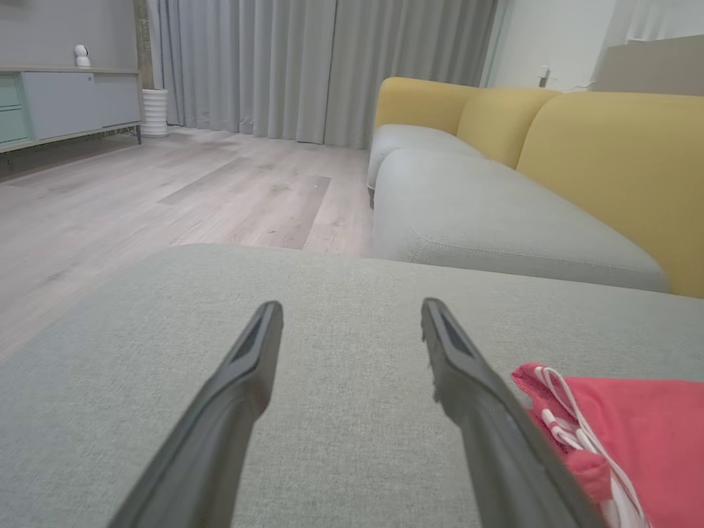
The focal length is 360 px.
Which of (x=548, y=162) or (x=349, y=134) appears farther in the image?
(x=349, y=134)

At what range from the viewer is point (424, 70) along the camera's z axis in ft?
11.51

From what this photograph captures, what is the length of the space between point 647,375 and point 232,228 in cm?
141.4

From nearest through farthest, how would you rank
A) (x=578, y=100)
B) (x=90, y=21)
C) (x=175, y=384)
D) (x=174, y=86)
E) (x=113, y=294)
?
(x=175, y=384) → (x=113, y=294) → (x=578, y=100) → (x=90, y=21) → (x=174, y=86)

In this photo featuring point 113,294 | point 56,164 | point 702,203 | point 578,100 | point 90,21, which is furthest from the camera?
point 90,21

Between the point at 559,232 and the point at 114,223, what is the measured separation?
1.51 m

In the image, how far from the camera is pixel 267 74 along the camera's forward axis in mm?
3529

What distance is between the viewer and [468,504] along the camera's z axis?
7.71 inches

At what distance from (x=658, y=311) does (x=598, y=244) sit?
0.34 meters

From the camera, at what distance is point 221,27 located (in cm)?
335.7

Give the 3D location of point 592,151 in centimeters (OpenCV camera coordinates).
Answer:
(74.3, -34.9, 111.0)

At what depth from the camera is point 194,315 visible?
0.33 meters

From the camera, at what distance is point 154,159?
236.2cm

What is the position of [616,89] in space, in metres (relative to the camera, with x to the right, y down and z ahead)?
(1.121, -0.744, 1.513)

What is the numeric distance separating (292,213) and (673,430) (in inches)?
64.57

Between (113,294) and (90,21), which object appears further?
(90,21)

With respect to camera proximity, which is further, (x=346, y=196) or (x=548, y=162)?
(x=346, y=196)

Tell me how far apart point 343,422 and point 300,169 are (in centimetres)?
252.7

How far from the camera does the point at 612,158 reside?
101.2cm

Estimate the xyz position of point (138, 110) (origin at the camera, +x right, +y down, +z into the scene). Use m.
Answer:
(-1.583, -1.143, 2.649)

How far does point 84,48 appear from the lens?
2.45 metres

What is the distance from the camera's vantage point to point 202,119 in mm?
3718

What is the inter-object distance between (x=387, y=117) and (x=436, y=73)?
1.09m
